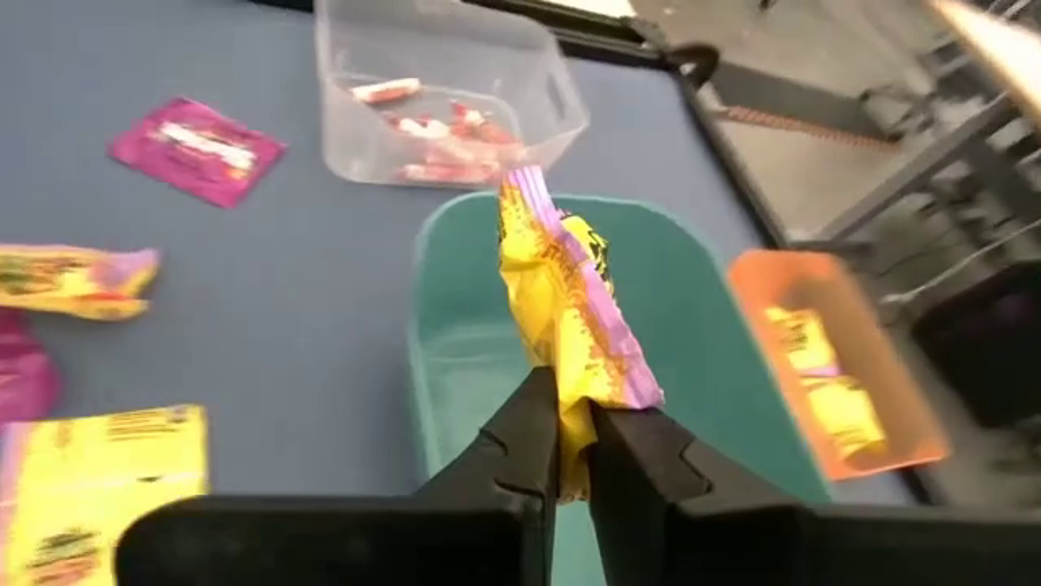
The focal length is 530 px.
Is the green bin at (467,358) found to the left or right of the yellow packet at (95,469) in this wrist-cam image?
right
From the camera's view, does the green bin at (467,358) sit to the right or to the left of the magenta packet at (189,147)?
right
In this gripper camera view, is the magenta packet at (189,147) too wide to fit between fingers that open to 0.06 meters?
yep
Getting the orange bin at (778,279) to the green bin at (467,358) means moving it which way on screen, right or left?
left
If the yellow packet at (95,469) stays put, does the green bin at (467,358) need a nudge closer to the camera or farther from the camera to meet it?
closer
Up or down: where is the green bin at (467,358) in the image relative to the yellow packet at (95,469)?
up
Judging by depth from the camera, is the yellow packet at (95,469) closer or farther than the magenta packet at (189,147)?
closer
